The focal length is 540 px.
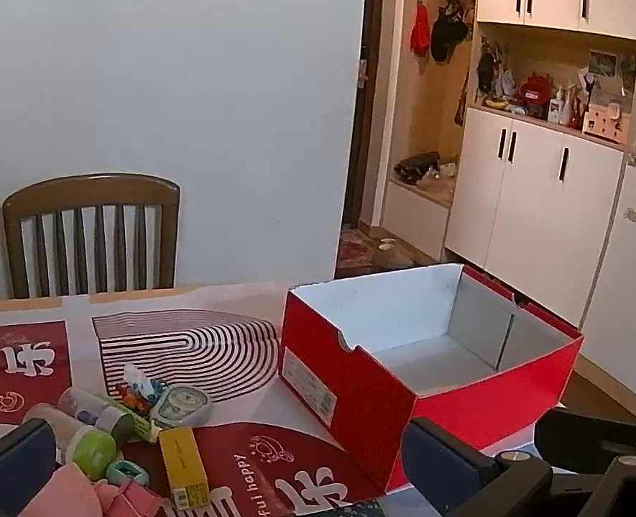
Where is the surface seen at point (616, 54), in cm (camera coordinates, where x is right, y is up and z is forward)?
(148.0, 98.8, 218.2)

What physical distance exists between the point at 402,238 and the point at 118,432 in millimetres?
3005

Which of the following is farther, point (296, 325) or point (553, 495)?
point (296, 325)

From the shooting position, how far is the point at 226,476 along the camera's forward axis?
43.3 cm

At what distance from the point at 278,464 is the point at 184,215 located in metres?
1.051

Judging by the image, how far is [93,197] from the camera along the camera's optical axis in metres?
1.241

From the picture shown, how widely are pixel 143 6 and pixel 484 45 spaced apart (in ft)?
6.666

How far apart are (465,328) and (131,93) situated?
97.7 centimetres

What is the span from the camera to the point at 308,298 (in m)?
0.594

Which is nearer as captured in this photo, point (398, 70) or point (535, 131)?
point (535, 131)

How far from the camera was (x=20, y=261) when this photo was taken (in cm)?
115.5

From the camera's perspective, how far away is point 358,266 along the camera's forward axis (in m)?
3.058

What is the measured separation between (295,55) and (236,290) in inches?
33.67

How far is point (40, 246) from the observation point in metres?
1.201

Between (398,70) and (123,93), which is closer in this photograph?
(123,93)

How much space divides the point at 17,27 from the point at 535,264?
2275 millimetres

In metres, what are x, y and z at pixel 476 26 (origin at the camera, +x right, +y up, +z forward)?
(0.874, 1.218, 2.585)

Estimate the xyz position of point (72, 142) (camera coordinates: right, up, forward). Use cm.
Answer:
(-59.2, 29.5, 120.5)

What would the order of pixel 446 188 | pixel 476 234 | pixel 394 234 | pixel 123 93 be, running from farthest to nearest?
pixel 394 234 > pixel 446 188 > pixel 476 234 > pixel 123 93

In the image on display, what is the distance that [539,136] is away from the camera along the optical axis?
7.633ft

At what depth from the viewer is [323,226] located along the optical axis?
1.643m

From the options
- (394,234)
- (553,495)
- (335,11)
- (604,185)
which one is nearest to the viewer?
(553,495)

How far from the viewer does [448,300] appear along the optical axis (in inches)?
28.62
